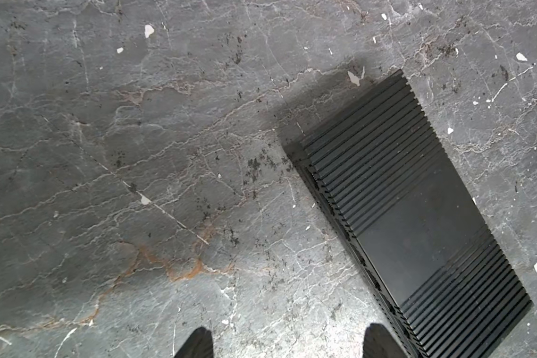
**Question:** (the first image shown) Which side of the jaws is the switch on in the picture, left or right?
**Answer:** right

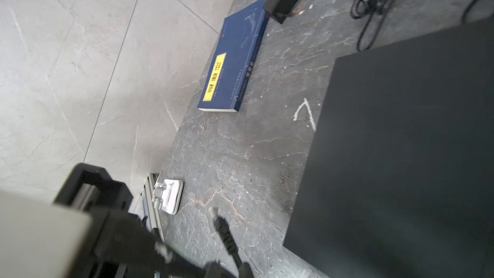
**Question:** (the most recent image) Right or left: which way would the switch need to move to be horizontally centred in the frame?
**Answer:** left

